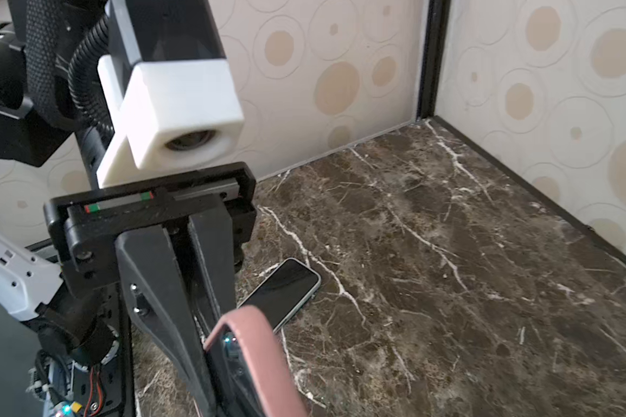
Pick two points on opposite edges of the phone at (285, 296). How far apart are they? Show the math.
Real size ≈ 7.2 cm
Edge pixels: (267, 278), (299, 309)
Size in the image = √((299 − 267)² + (309 − 278)²) = 45 px
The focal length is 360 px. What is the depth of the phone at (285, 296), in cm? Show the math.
Depth = focal length × real size ÷ size in the image = 360 × 7.2 ÷ 45 = 57.6 cm
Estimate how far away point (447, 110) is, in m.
0.815
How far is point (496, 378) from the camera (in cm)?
44.5
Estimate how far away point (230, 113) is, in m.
0.113
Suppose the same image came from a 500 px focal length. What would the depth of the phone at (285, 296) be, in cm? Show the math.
Depth = focal length × real size ÷ size in the image = 500 × 7.2 ÷ 45 = 80.0 cm
